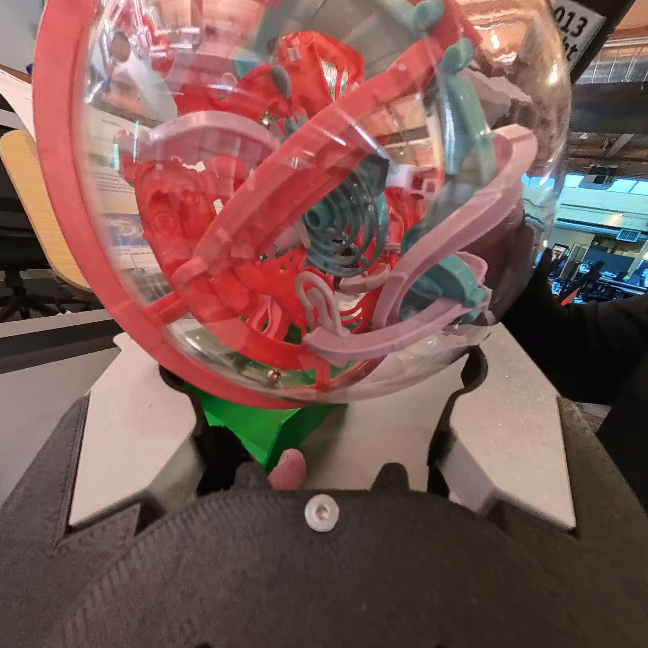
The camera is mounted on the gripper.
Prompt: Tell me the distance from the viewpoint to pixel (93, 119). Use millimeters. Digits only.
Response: 67

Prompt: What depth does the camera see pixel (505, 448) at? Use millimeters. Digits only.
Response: 64

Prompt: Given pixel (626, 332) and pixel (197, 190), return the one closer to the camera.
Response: pixel (197, 190)

